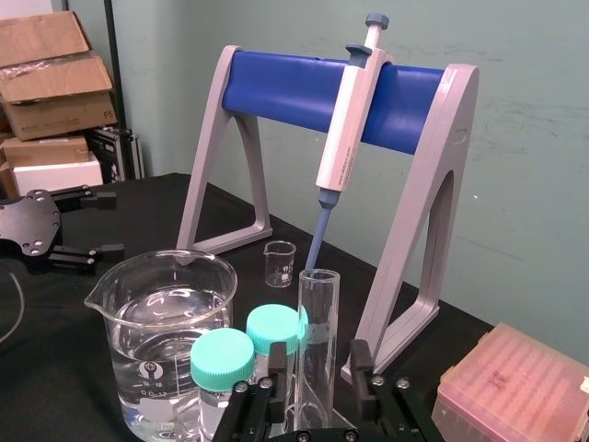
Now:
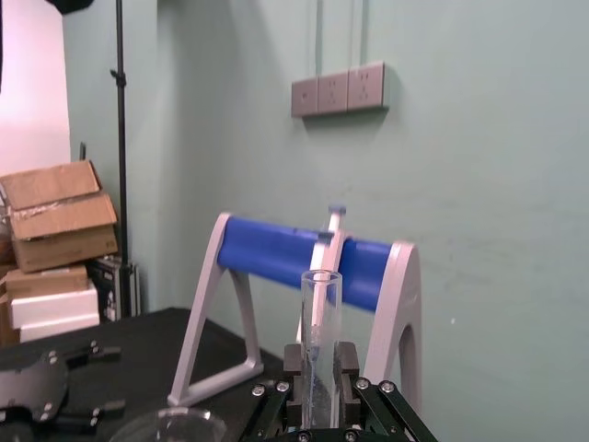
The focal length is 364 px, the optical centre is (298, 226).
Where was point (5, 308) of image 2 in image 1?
[9, 175]
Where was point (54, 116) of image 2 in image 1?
out of view
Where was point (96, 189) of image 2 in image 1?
[85, 48]
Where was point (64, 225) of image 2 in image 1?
[55, 88]
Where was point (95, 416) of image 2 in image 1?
[92, 256]
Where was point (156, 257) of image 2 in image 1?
[158, 128]
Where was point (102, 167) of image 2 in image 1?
[90, 24]
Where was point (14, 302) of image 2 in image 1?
[16, 170]
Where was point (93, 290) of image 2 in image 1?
[95, 162]
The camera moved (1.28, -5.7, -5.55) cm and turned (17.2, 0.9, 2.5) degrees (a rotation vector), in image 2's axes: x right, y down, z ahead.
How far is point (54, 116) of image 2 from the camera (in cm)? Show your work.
Same point in image 1: out of view, so can't triangulate
Depth by eye ≈ 233.7 cm
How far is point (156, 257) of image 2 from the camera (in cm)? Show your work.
Same point in image 1: (158, 128)
Lens distortion: small
Corrected for the turn = (158, 128) rotated by (-17.2, -0.9, -2.5) degrees = (154, 245)
Disparity in y = 245 - 257 = -12 px
Pixels from centre = 245 - 226 = 19 px
Depth = (focal length * move down - pixels from centre * move ahead) / disparity = (364 * (-5.7) - 19 * (-5.55)) / (-12) = (-2074.8 - (-105.45)) / (-12) = -1969.35 / (-12) = 164.1 cm
